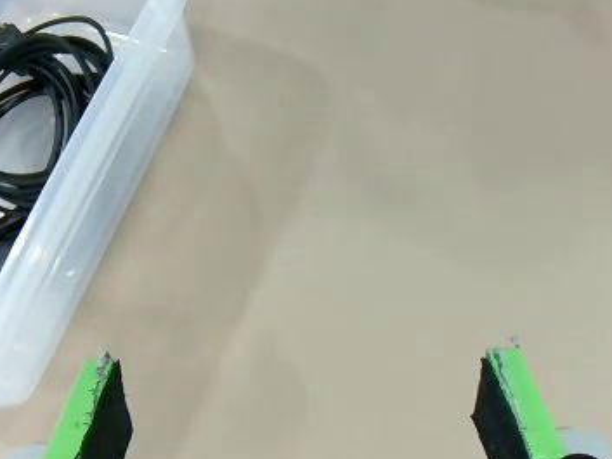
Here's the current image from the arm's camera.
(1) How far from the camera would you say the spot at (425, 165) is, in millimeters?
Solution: Close to 421 mm.
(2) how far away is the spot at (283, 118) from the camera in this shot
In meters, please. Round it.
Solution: It's about 0.44 m away.
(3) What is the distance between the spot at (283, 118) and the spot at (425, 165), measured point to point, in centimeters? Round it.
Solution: ~11 cm
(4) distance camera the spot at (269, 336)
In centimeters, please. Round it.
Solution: Looks like 40 cm.
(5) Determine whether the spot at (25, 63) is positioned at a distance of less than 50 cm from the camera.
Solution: Yes.
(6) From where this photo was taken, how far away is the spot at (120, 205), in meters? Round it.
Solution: Roughly 0.42 m from the viewpoint.
